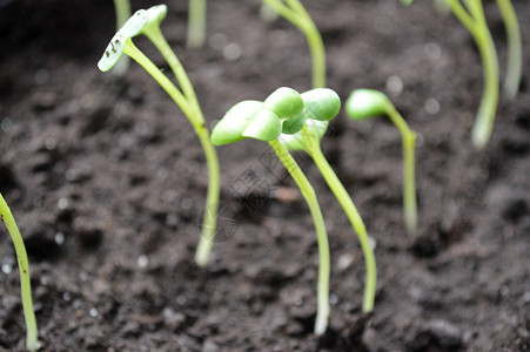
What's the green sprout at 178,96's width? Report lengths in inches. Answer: 0.7
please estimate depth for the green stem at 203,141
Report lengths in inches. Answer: 6.7
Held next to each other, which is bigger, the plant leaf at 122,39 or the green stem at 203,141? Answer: green stem
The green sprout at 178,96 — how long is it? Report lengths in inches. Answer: 1.9
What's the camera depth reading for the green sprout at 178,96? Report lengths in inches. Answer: 6.2
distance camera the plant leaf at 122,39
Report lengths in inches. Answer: 5.4
